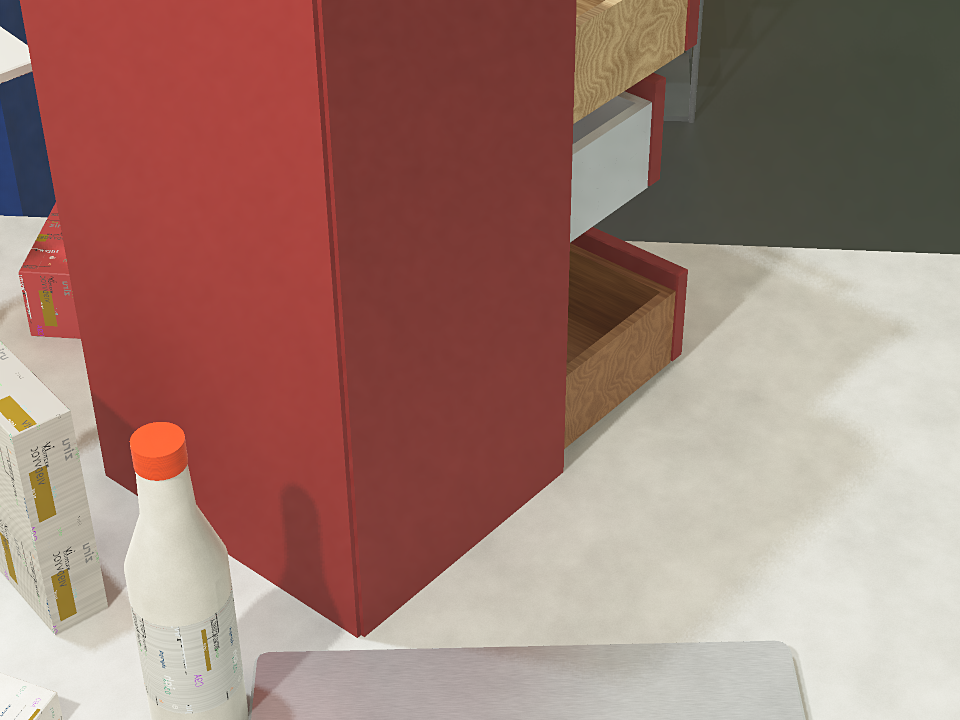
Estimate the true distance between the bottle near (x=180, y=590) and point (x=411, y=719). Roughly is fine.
Straight line: 182 mm.

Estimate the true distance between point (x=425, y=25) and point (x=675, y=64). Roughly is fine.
Straight line: 2134 mm.

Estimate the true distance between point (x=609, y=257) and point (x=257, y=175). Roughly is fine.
Straight line: 447 mm.

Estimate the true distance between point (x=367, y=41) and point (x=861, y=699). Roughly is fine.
Straight line: 524 mm.

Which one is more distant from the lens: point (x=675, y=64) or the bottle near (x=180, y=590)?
Point (x=675, y=64), by depth.

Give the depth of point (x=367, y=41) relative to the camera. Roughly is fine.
About 946 mm from the camera.

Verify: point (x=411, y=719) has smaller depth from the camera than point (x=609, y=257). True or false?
true

